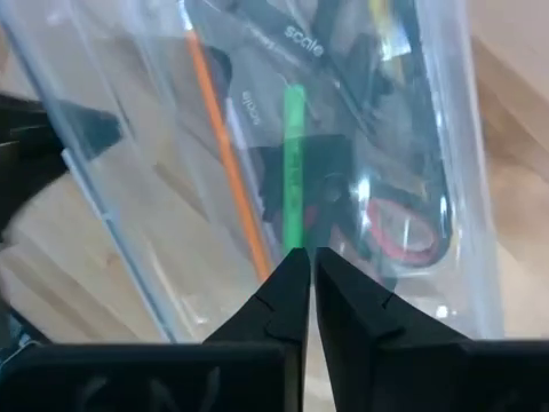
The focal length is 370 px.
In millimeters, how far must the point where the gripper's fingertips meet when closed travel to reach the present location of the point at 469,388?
72

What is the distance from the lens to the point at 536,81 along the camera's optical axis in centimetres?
15.0

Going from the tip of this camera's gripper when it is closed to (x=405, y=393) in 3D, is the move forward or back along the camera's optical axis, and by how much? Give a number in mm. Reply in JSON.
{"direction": "back", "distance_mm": 58}

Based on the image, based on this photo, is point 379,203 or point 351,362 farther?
point 379,203

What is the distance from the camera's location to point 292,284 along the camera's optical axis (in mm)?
80

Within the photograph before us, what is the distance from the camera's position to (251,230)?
24.3 centimetres

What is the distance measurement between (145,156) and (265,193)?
90 millimetres

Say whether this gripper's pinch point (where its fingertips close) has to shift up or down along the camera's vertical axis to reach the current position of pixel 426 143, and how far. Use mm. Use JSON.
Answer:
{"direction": "up", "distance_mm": 48}

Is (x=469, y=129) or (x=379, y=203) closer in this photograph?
(x=469, y=129)

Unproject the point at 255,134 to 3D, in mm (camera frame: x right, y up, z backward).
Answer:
(-10, 40, -209)

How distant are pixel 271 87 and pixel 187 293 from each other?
18.2 centimetres

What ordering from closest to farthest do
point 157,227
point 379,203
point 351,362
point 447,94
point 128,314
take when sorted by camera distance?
point 351,362 < point 447,94 < point 379,203 < point 157,227 < point 128,314

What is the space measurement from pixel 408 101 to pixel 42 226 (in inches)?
12.84

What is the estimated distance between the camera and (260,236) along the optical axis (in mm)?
241

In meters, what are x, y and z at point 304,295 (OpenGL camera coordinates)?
(0.006, -0.018, -0.075)

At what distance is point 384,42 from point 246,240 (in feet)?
0.474

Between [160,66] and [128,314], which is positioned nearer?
[160,66]

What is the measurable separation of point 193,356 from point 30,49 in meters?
0.293

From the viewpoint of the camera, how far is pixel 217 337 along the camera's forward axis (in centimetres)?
6.0

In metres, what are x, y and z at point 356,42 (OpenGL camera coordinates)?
(0.037, 0.073, -0.167)

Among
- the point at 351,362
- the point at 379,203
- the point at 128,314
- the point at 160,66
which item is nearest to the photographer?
the point at 351,362

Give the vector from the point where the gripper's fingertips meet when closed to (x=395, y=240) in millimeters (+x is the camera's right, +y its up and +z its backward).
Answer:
(53, 0, -94)

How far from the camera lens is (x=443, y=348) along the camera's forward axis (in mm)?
43

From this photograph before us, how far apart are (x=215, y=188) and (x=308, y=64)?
99mm

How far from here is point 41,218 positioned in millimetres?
335

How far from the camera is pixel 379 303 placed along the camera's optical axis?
0.232ft

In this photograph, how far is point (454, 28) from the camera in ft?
0.503
